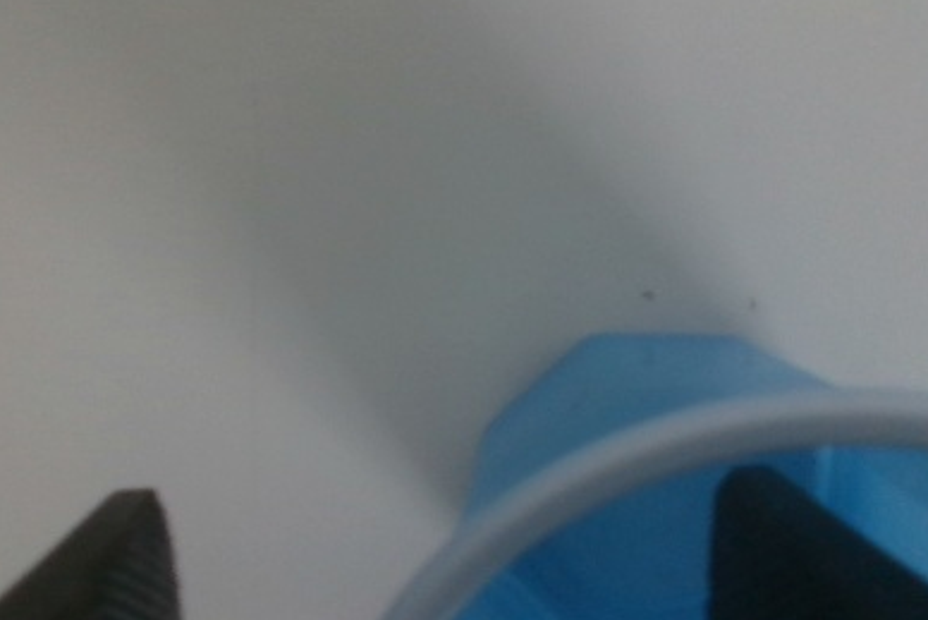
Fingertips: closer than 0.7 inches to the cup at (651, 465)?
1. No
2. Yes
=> 1
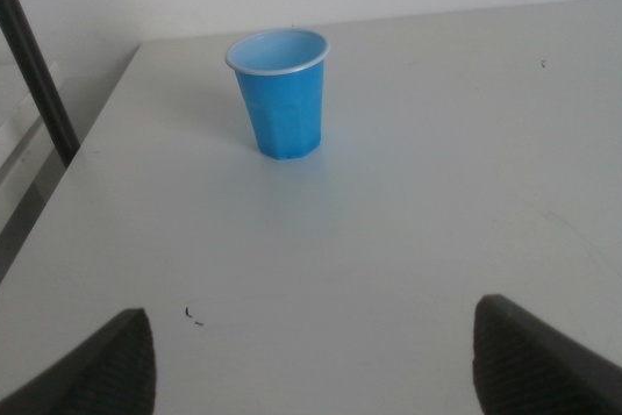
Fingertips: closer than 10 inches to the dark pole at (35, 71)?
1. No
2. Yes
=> 1
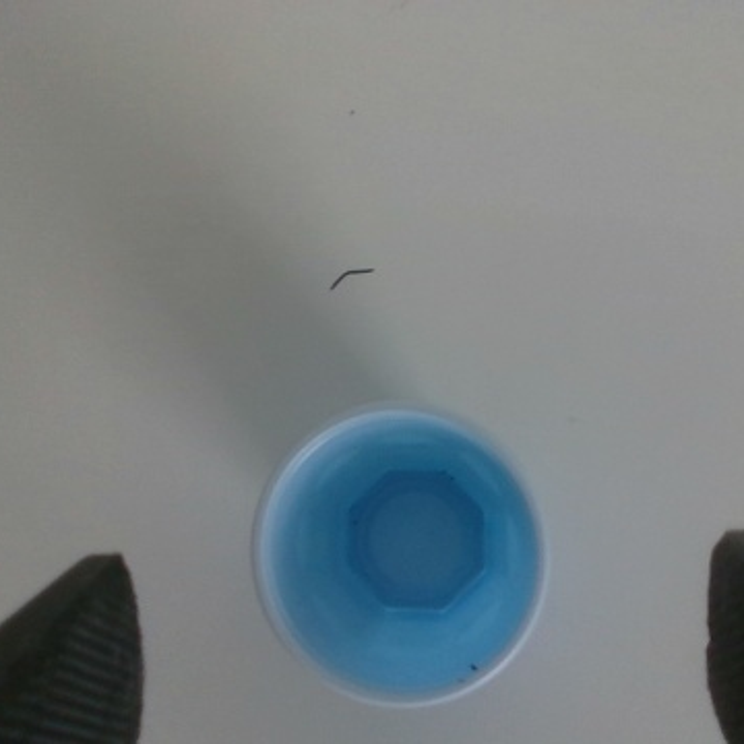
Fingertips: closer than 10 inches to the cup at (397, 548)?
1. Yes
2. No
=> 1
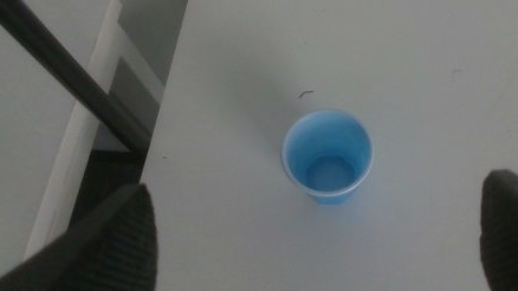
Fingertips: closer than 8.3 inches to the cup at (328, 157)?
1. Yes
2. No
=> 2
